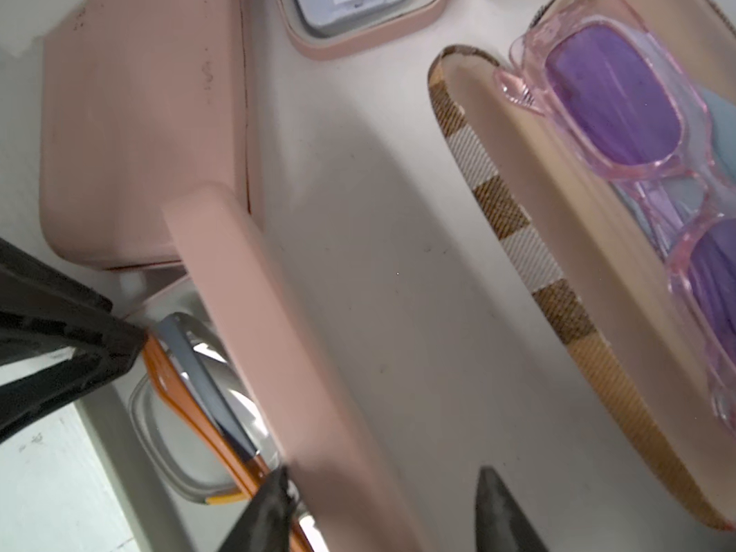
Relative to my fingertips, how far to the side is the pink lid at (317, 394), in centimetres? It comes to 1.1 centimetres to the left.
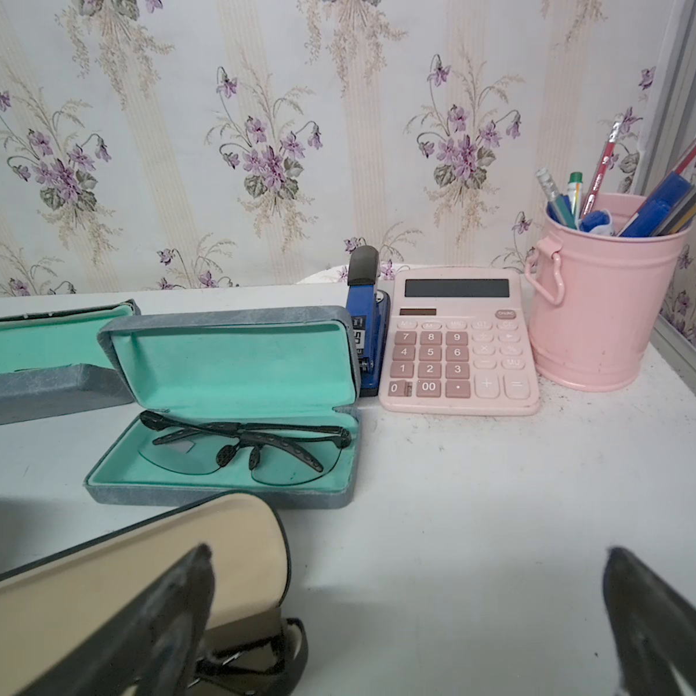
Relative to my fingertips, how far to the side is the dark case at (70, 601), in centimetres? It comes to 14.5 centimetres to the left.
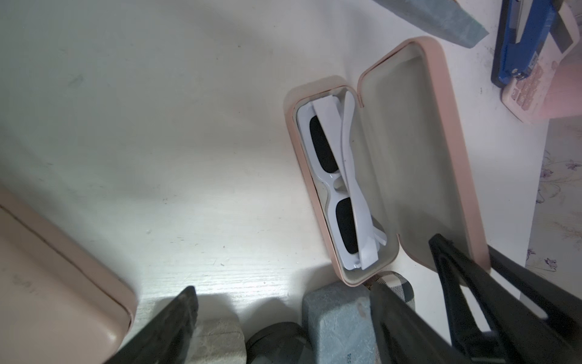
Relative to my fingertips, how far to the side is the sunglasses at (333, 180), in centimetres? It comes to 4.3 centimetres to the right.
